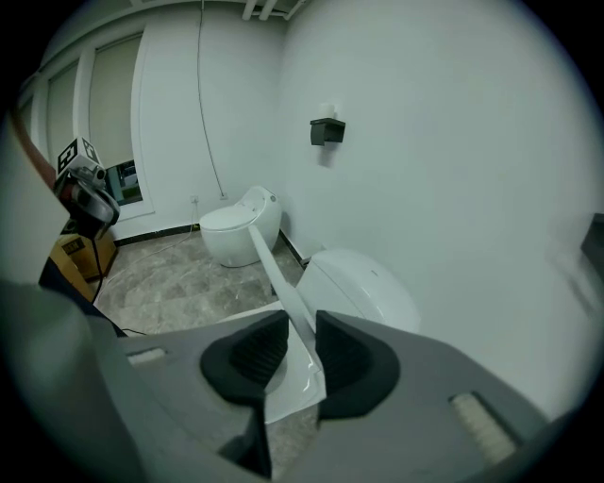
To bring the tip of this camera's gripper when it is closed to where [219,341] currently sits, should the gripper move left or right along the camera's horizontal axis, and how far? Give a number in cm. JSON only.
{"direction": "left", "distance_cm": 3.4}

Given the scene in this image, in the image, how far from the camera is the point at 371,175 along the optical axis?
0.565 meters

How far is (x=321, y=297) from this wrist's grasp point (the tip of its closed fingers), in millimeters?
384

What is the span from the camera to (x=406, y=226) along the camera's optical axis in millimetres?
478

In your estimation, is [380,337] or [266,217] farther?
[266,217]

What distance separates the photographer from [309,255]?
1198mm

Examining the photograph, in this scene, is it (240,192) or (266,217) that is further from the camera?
(240,192)

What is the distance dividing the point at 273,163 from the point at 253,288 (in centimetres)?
137.9

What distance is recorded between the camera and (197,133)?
3.536 ft

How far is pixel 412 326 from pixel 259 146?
1926 millimetres

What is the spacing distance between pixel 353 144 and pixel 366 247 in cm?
51.0

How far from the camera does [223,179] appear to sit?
1.482 metres

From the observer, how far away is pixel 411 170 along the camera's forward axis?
0.414 meters

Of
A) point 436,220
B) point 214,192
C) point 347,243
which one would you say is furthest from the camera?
point 214,192

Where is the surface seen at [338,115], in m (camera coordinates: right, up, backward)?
(0.187, 0.675, -0.619)

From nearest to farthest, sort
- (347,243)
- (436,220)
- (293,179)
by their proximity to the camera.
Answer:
1. (436,220)
2. (347,243)
3. (293,179)

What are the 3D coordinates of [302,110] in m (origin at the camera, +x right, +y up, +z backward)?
(-0.010, 0.985, -0.869)

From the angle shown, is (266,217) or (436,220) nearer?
(436,220)

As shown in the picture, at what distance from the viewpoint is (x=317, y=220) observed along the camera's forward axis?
3.275ft

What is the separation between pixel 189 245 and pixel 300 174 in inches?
55.84

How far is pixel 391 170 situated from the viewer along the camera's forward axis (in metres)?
0.481

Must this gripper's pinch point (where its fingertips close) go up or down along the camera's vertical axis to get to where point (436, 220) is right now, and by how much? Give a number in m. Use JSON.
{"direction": "up", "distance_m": 0.119}

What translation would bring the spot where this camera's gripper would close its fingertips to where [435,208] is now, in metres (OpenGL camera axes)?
(0.447, 0.156, -0.264)

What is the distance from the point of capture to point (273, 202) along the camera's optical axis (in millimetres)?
1101

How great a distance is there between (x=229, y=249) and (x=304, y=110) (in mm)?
1208

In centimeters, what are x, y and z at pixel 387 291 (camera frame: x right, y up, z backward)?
(22.2, -13.8, -33.5)

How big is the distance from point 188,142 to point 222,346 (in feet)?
6.228
